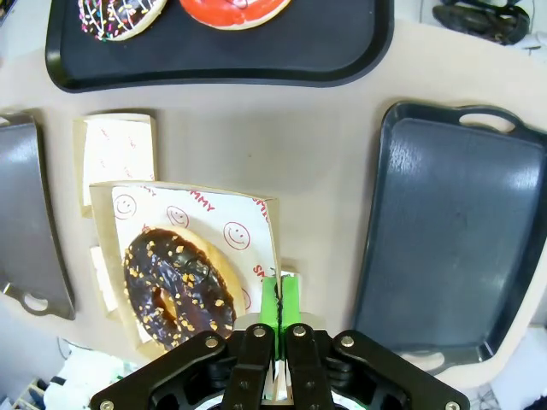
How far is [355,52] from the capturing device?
312 millimetres

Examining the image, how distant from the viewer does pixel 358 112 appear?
336 mm

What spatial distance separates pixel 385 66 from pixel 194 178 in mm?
272

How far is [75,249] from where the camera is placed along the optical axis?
450mm

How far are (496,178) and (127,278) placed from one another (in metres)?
0.425

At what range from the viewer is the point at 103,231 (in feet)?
0.561

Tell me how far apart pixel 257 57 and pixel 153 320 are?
29.4cm

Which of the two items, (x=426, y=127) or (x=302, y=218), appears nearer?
(x=426, y=127)

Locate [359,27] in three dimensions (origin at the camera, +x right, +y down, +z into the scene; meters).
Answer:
(0.097, -0.211, 0.301)

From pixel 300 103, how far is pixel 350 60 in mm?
79

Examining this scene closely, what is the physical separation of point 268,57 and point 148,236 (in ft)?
0.850

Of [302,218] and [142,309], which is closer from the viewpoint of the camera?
[142,309]

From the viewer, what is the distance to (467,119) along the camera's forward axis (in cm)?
31.3

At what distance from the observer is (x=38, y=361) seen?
2039 millimetres

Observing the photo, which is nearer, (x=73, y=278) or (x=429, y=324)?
(x=429, y=324)

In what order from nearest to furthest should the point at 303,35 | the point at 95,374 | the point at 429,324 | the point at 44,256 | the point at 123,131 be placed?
the point at 303,35 → the point at 123,131 → the point at 429,324 → the point at 44,256 → the point at 95,374

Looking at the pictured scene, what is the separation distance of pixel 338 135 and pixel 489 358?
0.464 m

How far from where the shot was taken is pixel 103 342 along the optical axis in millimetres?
524

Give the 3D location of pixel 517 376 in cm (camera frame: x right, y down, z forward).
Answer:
(120.9, 81.6, 102.9)

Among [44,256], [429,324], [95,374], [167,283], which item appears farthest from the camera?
[95,374]

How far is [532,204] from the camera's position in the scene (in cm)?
33.7

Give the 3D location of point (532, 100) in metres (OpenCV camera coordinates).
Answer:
(0.350, -0.152, 0.294)

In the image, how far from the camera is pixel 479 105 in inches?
11.11
